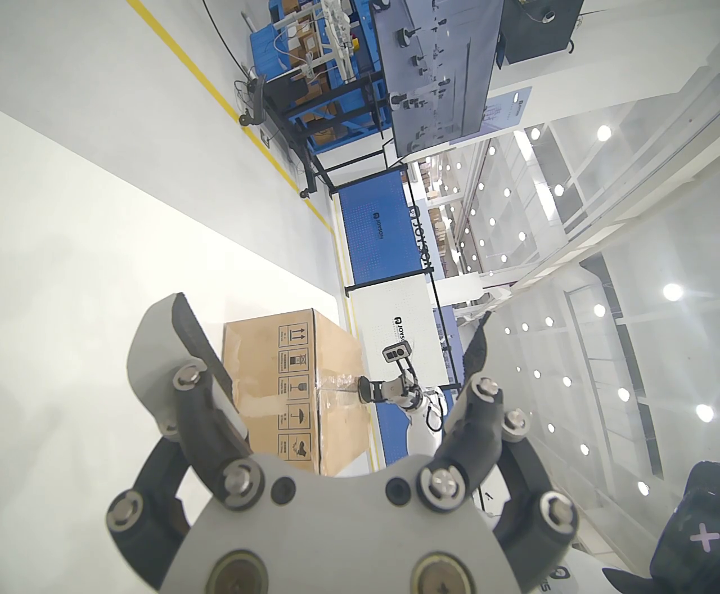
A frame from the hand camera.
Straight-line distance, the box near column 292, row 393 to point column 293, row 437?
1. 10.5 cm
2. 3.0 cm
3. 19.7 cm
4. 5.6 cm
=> 4
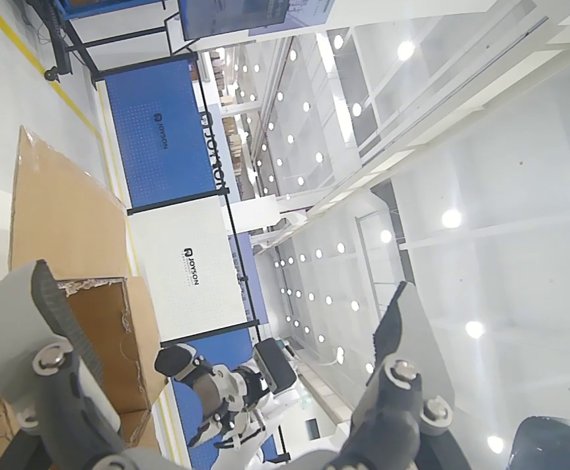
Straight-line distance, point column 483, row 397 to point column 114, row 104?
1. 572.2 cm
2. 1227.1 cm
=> 1
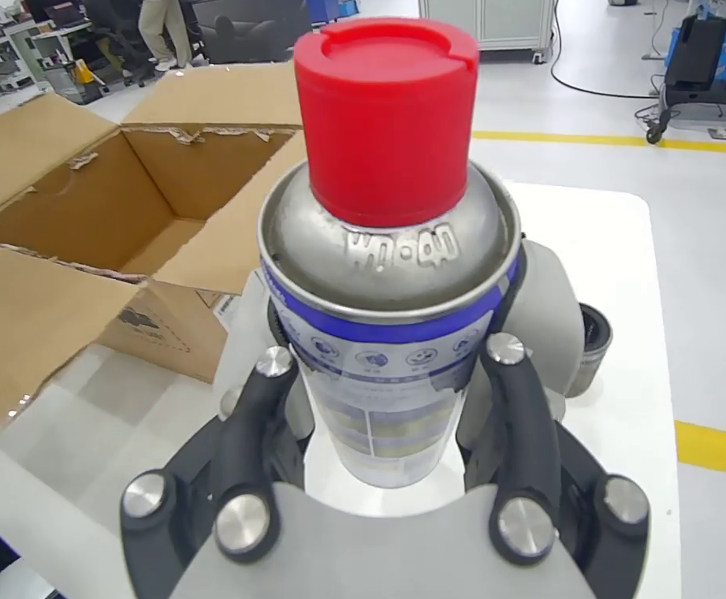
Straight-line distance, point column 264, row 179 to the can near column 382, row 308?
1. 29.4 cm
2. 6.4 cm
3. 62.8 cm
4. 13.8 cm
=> 1
